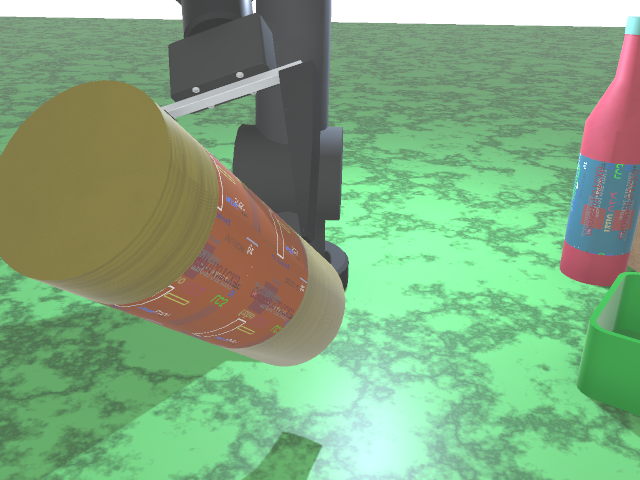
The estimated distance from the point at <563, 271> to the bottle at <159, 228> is 0.650 m.
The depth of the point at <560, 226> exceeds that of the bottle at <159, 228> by 0.687 m.
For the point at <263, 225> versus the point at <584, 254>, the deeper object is the point at <584, 254>.
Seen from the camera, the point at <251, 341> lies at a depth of 0.366 m.
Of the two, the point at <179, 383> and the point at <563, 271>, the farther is the point at <563, 271>.
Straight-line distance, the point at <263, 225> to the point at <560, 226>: 0.719 m.
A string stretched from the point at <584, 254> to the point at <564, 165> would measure 0.537 m.
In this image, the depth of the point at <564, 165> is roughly 1.230 m.
